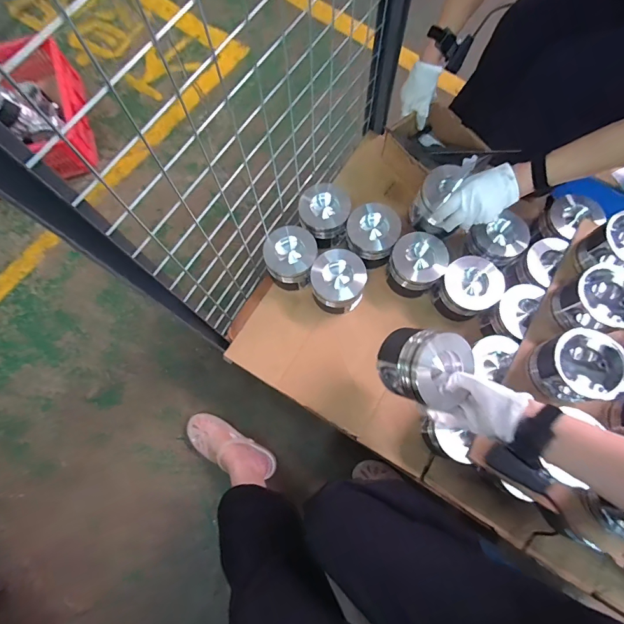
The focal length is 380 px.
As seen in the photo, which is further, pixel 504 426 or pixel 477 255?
pixel 477 255

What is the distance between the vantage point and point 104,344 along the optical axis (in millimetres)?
1055

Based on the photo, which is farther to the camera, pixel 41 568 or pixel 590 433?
pixel 41 568

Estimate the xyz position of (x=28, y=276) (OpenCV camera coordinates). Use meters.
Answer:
(-0.845, -0.107, 1.123)

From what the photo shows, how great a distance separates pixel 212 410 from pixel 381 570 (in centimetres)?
64.8

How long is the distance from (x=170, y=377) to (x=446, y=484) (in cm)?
70.8

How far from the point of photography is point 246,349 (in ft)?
2.718

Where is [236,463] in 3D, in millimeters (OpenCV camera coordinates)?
(-168, 337, 839)

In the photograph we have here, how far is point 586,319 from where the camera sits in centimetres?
65.5

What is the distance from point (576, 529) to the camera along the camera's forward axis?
62.1cm

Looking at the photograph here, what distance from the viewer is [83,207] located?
0.370m

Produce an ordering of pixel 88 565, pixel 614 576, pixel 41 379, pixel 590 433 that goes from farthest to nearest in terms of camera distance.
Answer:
pixel 41 379 → pixel 88 565 → pixel 614 576 → pixel 590 433

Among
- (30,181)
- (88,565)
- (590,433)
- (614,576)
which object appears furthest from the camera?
(88,565)

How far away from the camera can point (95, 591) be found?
886 millimetres

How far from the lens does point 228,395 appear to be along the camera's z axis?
1.011 metres

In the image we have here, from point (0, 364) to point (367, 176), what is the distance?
1127 mm

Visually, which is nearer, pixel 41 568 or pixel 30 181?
pixel 30 181

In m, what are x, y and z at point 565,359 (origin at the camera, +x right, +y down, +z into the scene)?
(0.441, 0.083, 0.657)

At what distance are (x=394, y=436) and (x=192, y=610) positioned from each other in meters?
0.652

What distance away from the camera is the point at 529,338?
0.711 meters

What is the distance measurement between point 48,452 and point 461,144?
4.225 feet

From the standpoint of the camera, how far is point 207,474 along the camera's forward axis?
0.948 metres

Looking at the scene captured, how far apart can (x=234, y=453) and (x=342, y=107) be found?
0.781m
